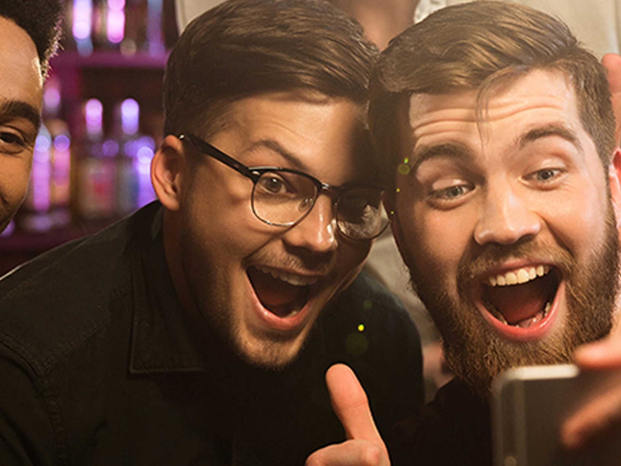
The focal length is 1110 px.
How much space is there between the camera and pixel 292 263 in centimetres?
148

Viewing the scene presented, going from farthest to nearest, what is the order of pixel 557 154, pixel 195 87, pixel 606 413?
pixel 195 87 → pixel 557 154 → pixel 606 413

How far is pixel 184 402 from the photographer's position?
157 cm

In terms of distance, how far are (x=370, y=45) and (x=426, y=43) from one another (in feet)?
0.48

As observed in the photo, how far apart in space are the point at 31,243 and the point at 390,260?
1193 millimetres

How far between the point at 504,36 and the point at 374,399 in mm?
592

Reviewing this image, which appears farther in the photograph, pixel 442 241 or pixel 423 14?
pixel 423 14

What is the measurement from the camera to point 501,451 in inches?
33.6

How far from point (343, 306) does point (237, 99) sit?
37cm

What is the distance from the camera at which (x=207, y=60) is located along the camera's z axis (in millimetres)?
1576

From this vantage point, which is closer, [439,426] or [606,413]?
[606,413]

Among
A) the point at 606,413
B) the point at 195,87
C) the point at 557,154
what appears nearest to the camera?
the point at 606,413

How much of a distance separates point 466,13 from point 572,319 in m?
0.41

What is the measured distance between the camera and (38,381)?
1.47 metres

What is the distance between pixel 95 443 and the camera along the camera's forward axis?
59.4 inches

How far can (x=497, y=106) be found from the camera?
4.37 feet

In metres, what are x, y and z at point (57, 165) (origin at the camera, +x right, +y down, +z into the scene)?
(-0.63, -0.17, 2.79)

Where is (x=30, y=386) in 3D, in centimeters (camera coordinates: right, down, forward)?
(-36, 20, 147)

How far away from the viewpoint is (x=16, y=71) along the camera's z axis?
1560mm

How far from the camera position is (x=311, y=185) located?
147 cm

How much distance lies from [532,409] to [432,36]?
69 centimetres

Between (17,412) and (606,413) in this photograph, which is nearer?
(606,413)

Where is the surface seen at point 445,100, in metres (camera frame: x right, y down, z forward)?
(0.17, -0.16, 1.36)
